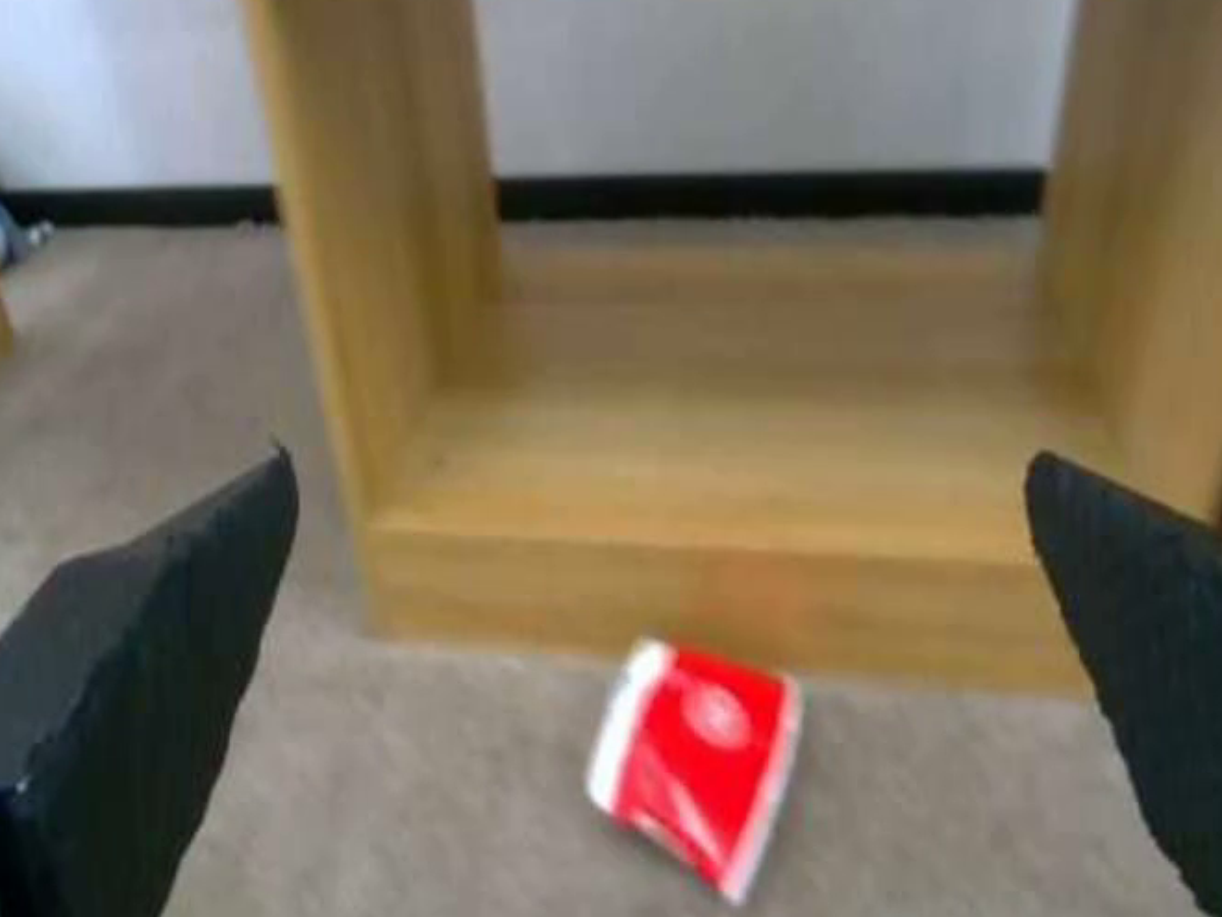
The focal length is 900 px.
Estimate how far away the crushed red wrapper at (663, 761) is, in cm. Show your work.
Physical span ≈ 12.7 cm
Edges: (594, 741), (784, 798)
Span in pixels = √((784 - 594)² + (798 - 741)²) = 198 px
Distance from the camera = focal length · physical span / span in pixels = 900 · 12.7 / 198 = 57.7 cm
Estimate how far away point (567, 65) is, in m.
1.188
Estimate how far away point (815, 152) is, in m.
1.186
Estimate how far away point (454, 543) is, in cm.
69.5
